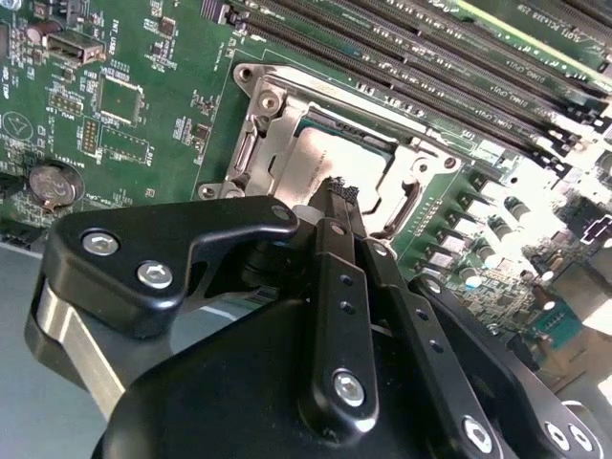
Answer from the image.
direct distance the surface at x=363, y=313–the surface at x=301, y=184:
8.9 cm
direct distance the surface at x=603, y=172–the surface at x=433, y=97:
8.9 cm
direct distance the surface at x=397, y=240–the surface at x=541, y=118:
8.0 cm
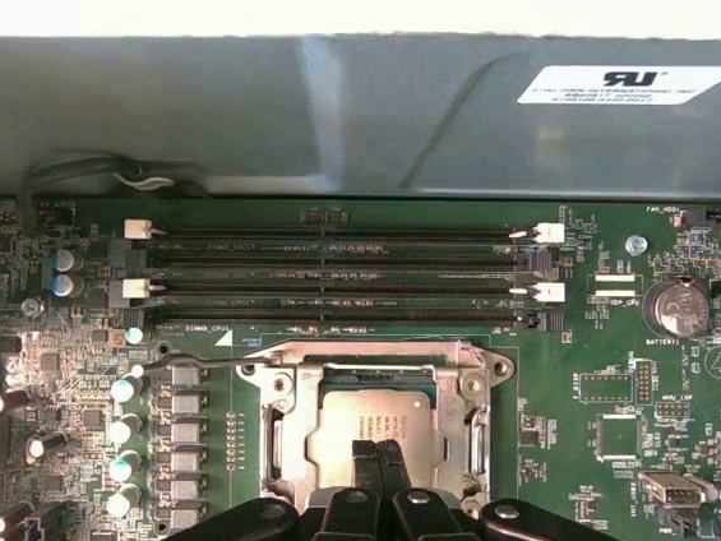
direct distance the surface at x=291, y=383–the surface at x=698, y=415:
15.4 cm
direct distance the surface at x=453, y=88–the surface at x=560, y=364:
13.8 cm
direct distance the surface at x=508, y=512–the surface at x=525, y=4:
9.4 cm
